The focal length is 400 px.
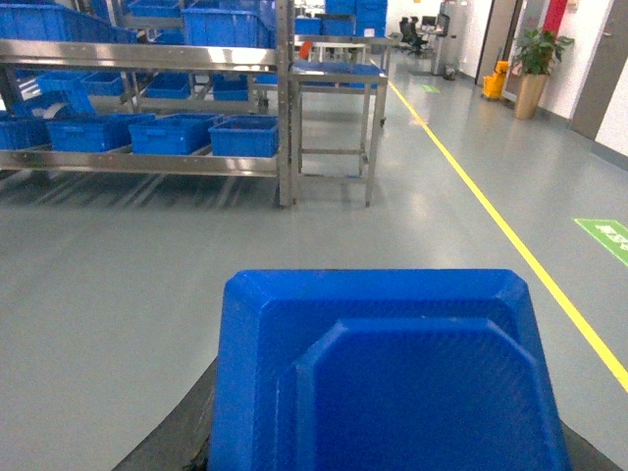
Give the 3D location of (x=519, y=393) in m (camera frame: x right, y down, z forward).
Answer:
(0.030, 0.023, 0.061)

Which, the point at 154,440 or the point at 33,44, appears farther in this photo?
the point at 33,44

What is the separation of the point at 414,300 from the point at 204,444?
41 mm

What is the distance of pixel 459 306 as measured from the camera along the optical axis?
6.5 cm

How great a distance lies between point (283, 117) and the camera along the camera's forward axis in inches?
85.04

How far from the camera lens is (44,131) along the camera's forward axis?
7.542 ft

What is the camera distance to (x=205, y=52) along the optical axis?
6.170 feet

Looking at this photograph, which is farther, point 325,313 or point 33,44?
point 33,44

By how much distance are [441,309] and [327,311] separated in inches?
0.72

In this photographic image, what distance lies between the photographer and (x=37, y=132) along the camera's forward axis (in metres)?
2.26

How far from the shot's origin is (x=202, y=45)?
1.89 metres

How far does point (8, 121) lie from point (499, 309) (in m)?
2.78

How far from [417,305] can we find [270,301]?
0.02m

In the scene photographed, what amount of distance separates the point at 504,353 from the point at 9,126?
2736 millimetres

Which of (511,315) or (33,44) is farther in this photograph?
(33,44)

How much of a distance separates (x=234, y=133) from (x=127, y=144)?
76.5 centimetres

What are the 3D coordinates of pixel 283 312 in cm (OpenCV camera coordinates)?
(-0.6, 1.0, 6.1)

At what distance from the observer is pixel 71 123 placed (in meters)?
2.19

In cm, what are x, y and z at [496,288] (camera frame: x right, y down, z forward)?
(2.9, 0.7, 6.6)

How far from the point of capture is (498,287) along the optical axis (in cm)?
6.6

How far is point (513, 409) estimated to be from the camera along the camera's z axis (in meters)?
0.06
